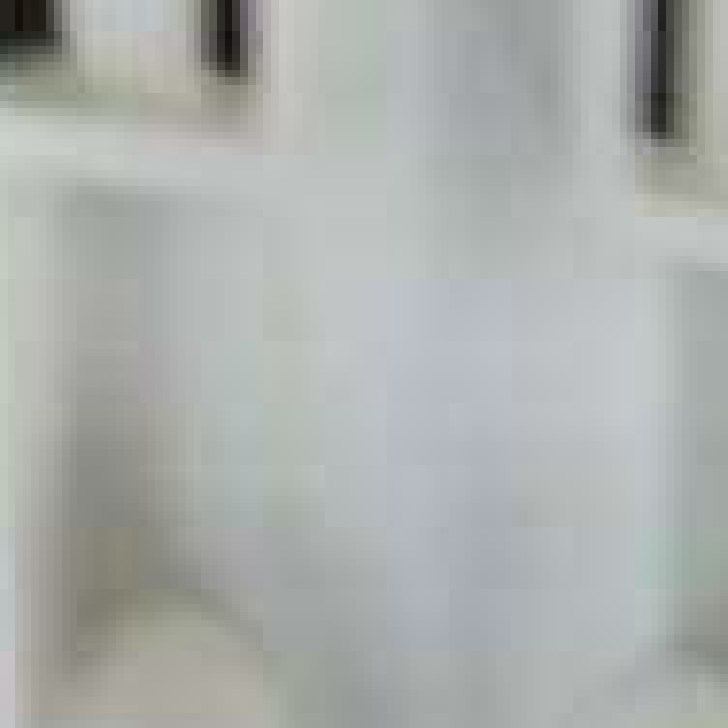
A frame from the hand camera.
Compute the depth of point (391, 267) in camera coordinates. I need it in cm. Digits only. 15.7
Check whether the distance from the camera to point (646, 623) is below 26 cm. Yes
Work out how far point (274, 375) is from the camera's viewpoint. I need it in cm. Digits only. 16.0
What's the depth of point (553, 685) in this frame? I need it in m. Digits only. 0.163
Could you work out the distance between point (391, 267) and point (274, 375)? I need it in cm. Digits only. 1.7
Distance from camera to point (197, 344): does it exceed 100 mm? Yes
